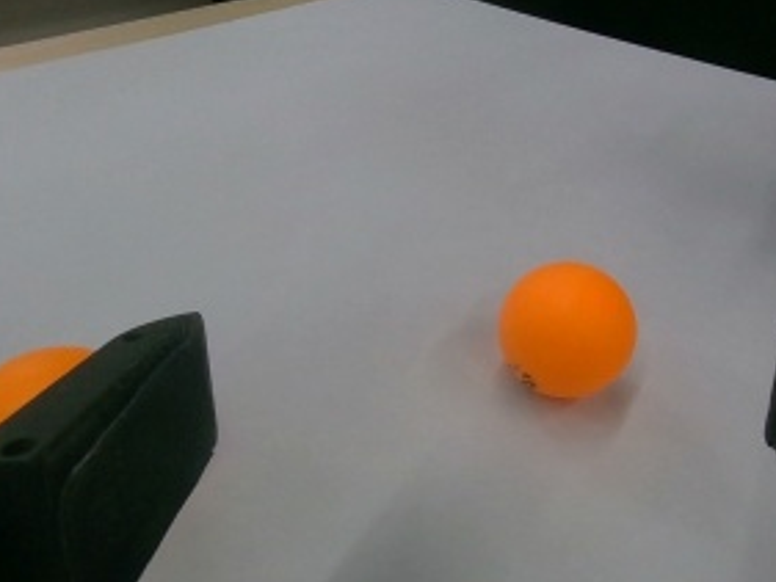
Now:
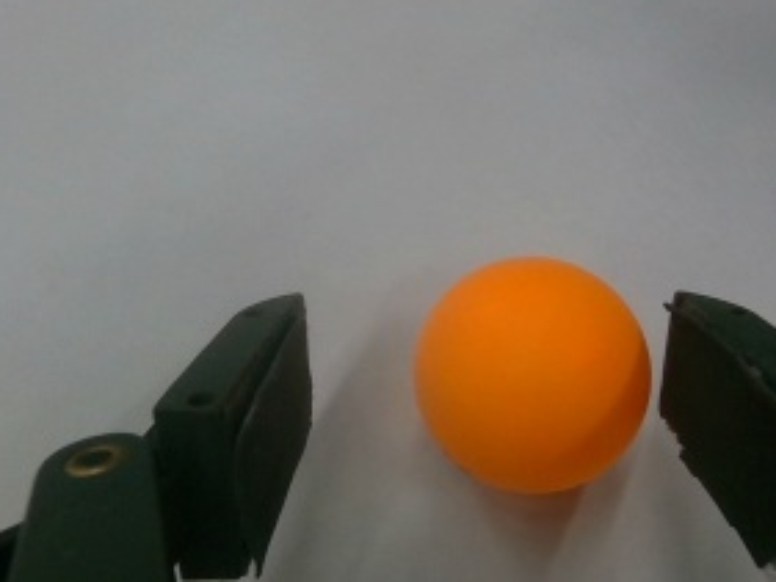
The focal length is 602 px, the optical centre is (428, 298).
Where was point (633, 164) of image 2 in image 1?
[637, 246]
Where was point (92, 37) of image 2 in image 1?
[279, 157]
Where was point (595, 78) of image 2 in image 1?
[611, 196]
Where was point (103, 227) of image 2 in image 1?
[295, 260]
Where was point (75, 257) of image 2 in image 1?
[280, 274]
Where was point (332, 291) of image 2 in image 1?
[439, 302]
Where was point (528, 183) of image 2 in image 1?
[565, 253]
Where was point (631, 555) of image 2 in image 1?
[631, 450]
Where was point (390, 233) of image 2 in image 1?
[475, 274]
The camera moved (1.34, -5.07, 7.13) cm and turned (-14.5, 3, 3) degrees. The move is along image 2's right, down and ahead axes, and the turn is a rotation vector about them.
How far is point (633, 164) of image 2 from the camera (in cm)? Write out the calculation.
Same point in image 1: (637, 246)
Lens distortion: small
Without the rotation = (637, 246) rotated by (14.5, -3, -3) degrees = (606, 77)
Parallax in y = 77 - 164 = -87 px
Pixels from centre = 77 - 298 = -221 px
Depth = (focal length * move down - pixels from centre * move ahead) / parallax = (602 * (-5.07) - (-221) * 7.13) / (-87) = (-3052.14 - (-1575.73)) / (-87) = -1476.41 / (-87) = 17.0 cm
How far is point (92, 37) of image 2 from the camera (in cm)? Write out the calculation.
Same point in image 1: (279, 157)
Lens distortion: small
Without the rotation = (279, 157) rotated by (14.5, -3, -3) degrees = (216, -11)
Parallax in x = 216 - 92 = 124 px
Pixels from centre = 216 - 428 = -212 px
Depth = (focal length * move right - pixels from centre * move ahead) / parallax = (602 * 1.34 - (-212) * 7.13) / 124 = (806.68 - (-1511.56)) / 124 = 2318.24 / 124 = 18.7 cm
